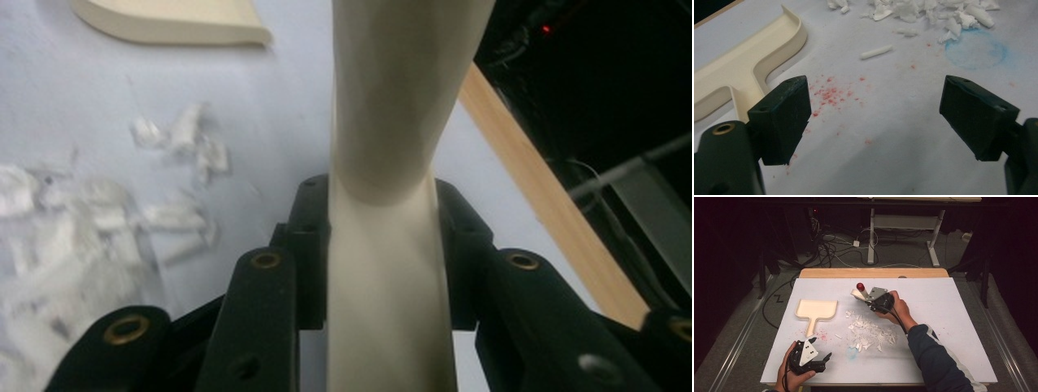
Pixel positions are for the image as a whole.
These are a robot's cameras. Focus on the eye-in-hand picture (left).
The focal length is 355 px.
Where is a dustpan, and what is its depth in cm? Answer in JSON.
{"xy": [172, 19], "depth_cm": 17.6}
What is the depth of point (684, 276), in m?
1.18
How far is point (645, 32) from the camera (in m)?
1.21
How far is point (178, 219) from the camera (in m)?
0.15
